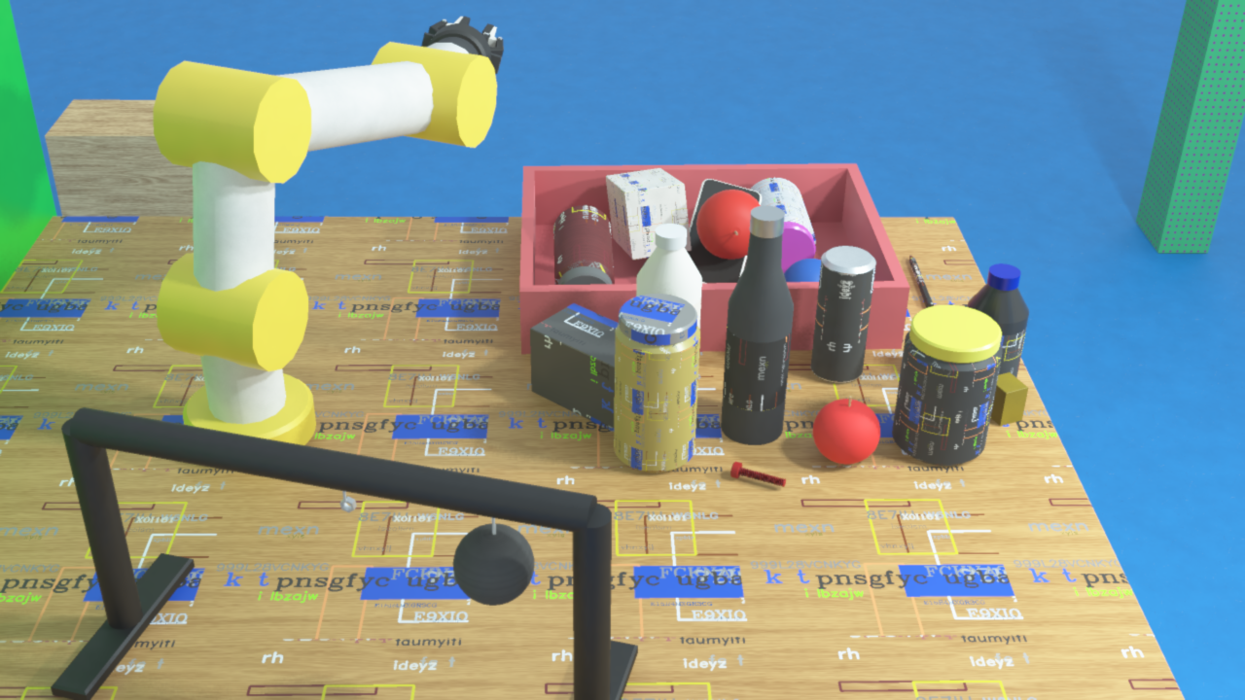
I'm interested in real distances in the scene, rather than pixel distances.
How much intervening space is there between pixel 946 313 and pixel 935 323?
2.3cm

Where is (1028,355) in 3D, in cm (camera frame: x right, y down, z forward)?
(78.5, 1.0, 276.4)

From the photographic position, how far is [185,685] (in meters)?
1.086

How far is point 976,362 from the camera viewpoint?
1274 mm

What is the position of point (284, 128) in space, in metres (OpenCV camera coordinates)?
(-0.289, -0.189, 1.221)

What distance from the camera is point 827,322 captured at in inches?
55.67

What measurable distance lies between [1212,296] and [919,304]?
64.91 inches

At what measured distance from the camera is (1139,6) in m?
4.530

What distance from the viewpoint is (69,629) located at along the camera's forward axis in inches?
44.72

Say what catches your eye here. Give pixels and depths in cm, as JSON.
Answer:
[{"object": "can", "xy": [842, 314], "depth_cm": 140.2}, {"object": "block", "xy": [1009, 400], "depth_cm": 137.5}]

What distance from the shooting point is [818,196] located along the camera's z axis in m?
1.728

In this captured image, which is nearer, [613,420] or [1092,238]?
[613,420]

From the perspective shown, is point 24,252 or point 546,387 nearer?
point 546,387

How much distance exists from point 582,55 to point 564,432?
9.446ft

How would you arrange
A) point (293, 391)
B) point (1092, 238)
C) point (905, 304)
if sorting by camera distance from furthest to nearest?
point (1092, 238) > point (905, 304) > point (293, 391)

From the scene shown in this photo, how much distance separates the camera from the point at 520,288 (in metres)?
1.456

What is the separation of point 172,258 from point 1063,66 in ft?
10.116

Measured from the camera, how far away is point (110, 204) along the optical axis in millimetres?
3010
